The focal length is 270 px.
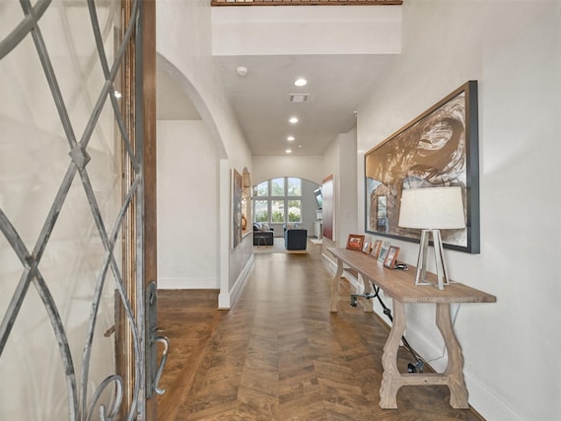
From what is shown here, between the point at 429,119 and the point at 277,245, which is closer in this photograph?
the point at 429,119

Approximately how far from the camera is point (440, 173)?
2.06 meters

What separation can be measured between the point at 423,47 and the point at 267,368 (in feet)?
9.76

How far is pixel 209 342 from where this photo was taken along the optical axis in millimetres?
2610

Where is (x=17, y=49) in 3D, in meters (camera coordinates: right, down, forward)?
(-0.55, -0.33, 0.56)

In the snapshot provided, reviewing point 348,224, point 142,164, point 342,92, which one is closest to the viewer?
point 142,164

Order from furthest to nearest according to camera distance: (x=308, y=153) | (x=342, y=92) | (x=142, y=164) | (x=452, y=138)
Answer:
(x=308, y=153), (x=342, y=92), (x=452, y=138), (x=142, y=164)

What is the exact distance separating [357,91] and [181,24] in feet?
7.79

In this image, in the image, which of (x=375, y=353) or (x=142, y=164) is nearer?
(x=142, y=164)

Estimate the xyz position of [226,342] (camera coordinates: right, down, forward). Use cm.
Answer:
(-52, 126, 261)

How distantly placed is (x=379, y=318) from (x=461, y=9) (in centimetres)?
292

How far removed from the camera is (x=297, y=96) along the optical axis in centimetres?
377

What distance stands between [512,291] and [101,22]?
2.11m

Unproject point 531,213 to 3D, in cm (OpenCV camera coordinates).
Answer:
(124, 2, 139)

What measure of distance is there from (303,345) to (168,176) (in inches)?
136

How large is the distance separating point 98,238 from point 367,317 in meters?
3.14

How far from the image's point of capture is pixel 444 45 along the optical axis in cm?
209

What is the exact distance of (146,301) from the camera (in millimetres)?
770

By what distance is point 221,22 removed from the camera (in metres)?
2.81

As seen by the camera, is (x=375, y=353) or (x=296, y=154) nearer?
(x=375, y=353)

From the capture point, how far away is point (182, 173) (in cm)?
460

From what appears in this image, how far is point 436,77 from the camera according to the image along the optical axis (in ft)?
7.18

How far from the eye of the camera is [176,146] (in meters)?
4.59
